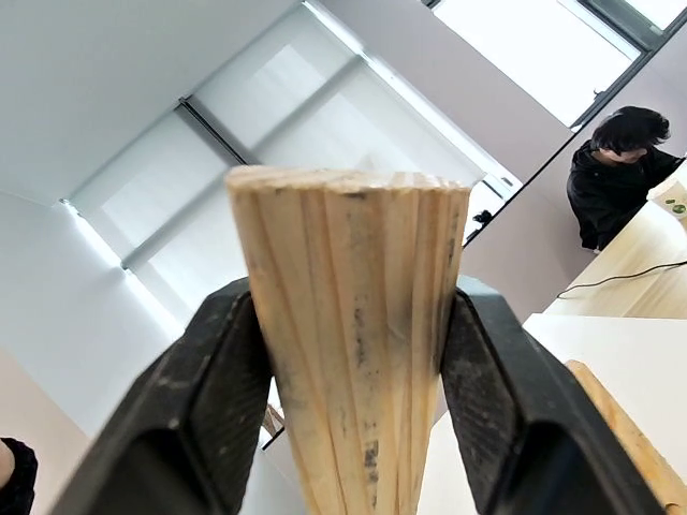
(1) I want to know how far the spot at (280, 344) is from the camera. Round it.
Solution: 7cm
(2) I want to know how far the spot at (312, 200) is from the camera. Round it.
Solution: 6cm
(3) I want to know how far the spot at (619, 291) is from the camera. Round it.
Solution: 73cm
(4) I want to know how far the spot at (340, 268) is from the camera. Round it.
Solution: 6cm
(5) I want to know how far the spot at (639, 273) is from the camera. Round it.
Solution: 72cm
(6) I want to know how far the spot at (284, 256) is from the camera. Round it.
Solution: 6cm
